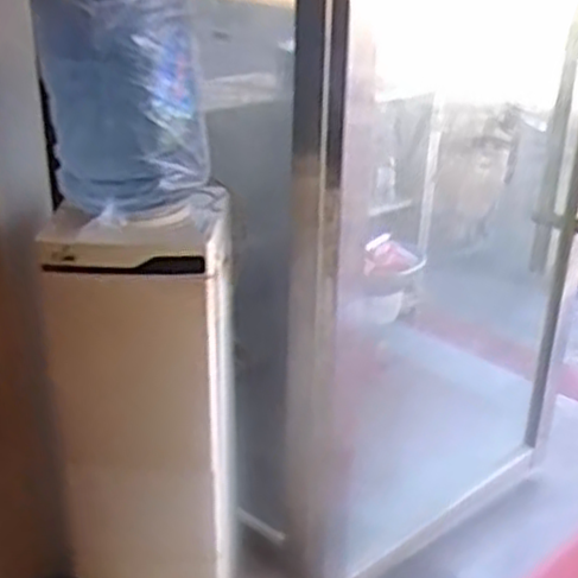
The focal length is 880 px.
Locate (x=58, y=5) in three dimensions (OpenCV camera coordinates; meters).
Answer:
(-0.391, -0.481, 1.491)

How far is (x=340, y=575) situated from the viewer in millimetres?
2028

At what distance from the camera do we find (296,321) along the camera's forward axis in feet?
6.103

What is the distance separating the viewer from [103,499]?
1746 mm

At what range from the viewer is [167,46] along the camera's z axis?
58.67 inches

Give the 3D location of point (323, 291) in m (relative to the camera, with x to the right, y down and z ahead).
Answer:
(0.066, 0.005, 1.705)

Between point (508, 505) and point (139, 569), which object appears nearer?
point (139, 569)

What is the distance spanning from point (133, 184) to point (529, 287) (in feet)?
4.430

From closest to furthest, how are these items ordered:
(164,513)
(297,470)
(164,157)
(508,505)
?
(164,157) → (164,513) → (297,470) → (508,505)

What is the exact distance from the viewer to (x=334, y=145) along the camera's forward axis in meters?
1.550

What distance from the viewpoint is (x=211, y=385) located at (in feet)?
5.363

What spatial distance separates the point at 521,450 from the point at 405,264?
0.756m

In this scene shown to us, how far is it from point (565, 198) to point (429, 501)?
0.933 metres

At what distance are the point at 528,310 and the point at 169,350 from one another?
128.1 cm

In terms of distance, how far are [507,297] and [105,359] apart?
1299 mm

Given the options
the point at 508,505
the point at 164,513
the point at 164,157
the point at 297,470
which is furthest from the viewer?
the point at 508,505

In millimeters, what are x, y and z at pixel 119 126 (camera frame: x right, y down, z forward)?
(-296, -283, 1531)

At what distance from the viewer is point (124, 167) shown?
5.081 feet

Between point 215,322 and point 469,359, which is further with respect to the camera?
point 469,359

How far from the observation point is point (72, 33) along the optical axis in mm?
1492

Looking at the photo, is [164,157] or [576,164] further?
[576,164]

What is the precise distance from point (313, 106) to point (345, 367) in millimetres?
522

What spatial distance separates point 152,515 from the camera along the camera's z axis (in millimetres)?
1719
